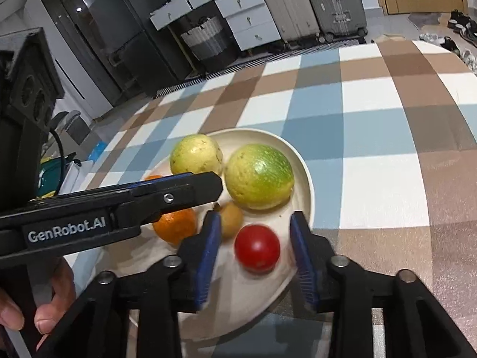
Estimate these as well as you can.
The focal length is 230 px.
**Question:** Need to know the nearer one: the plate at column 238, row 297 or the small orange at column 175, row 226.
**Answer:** I'd say the plate.

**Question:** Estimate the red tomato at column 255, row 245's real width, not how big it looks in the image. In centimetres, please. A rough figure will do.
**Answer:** Something like 3 cm.

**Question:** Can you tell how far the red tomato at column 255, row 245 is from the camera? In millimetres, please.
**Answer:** 125 mm or so.

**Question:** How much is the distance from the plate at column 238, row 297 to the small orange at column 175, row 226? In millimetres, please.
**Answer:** Looks like 73 mm.

